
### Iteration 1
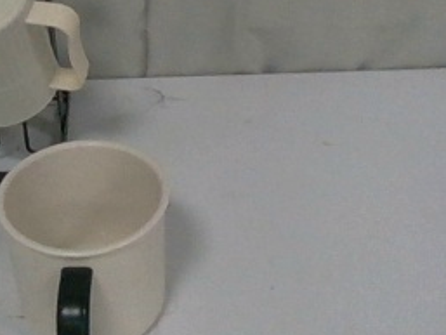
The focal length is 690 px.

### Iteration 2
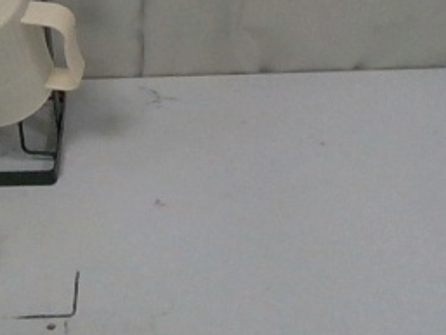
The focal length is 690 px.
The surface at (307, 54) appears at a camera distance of 63.7 centimetres.
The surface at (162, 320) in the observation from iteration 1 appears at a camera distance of 42.3 centimetres.
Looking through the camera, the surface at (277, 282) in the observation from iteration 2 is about 45.0 centimetres away.
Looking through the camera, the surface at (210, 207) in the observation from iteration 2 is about 50.1 centimetres away.
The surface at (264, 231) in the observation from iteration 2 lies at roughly 48.6 centimetres from the camera.
